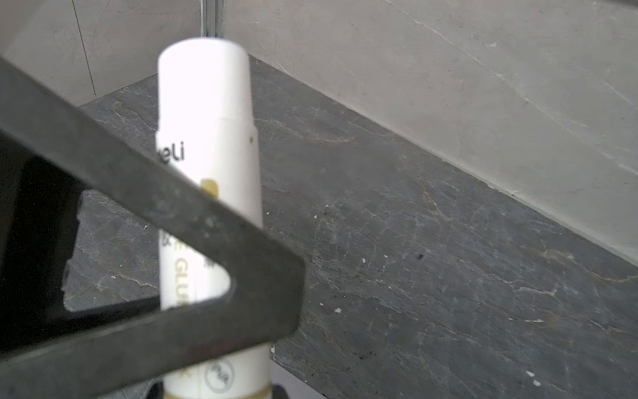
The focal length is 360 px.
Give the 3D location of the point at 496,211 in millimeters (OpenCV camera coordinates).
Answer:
(208, 13, 525)

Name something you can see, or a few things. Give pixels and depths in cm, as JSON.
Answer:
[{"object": "glue stick", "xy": [228, 157], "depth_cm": 7.7}]

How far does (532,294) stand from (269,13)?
1.831 feet

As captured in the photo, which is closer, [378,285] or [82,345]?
[82,345]

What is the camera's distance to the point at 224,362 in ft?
0.232

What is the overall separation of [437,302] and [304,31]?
0.460 m

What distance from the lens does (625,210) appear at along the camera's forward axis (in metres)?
0.521

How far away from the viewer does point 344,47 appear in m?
0.615

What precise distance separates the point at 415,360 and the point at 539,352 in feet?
0.394

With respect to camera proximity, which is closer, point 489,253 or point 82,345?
point 82,345

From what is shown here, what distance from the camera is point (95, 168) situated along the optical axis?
0.181ft

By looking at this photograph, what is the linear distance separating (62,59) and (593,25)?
2.293 feet

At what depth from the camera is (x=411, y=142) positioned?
59.2cm

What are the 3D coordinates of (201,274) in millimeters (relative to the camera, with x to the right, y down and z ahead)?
(-24, 14, 70)

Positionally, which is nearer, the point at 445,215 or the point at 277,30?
the point at 445,215

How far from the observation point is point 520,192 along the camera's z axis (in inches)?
22.65

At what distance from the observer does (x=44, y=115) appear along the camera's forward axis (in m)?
0.050

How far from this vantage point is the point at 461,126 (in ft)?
1.882
